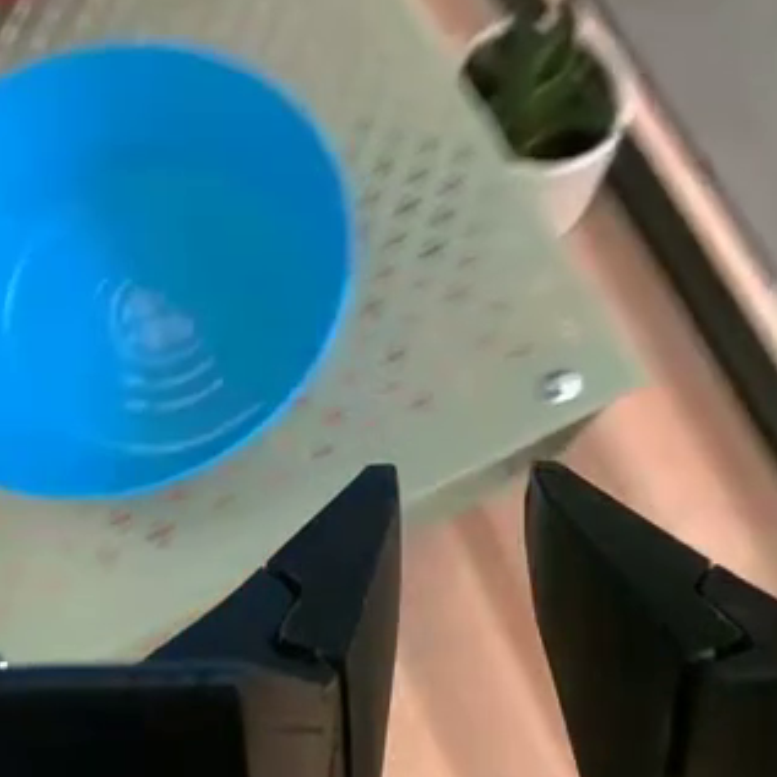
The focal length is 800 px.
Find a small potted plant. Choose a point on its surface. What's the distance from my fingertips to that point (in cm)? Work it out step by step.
Where the fingertips would meet: pixel (472, 497), depth ≈ 10.9 cm
Small potted plant: pixel (540, 77), depth ≈ 32.2 cm
Forward = object depth - fingertip depth = 32.2 - 10.9 = 21.3 cm
Right of the fingertips ≈ 4.8 cm
Down from the fingertips ≈ -13.4 cm
Total distance = sqrt(forward^2 + right^2 + down^2) = sqrt(21.3^2 + 4.8^2 + (-13.4)^2) = 25.6 cm
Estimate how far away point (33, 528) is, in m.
0.218
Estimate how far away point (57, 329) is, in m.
0.230
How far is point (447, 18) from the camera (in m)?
0.424
